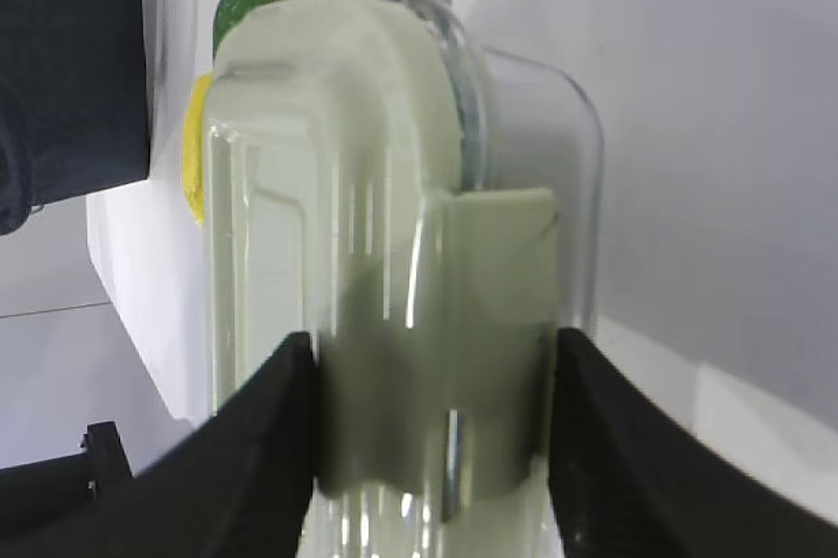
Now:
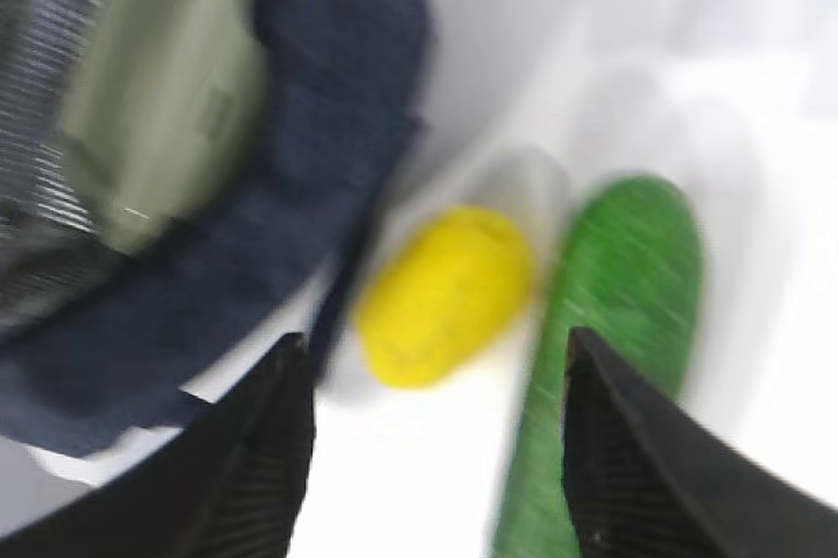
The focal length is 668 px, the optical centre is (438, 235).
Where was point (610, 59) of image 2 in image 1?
out of view
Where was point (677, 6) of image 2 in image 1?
out of view
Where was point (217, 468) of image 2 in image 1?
on the gripper
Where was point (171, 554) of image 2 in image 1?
on the gripper
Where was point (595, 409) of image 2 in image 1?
on the gripper
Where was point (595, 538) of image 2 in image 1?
on the gripper
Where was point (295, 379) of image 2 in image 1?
on the gripper
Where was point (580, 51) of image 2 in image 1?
out of view
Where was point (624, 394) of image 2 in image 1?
on the gripper
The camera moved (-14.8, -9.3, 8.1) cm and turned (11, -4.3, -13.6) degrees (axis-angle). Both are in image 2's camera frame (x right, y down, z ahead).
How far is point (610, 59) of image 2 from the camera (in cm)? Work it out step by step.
Same point in image 1: out of view, so can't triangulate
Estimated depth ≈ 32.1 cm
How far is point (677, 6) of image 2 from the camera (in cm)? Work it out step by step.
Same point in image 1: out of view, so can't triangulate
Estimated depth ≈ 29.3 cm
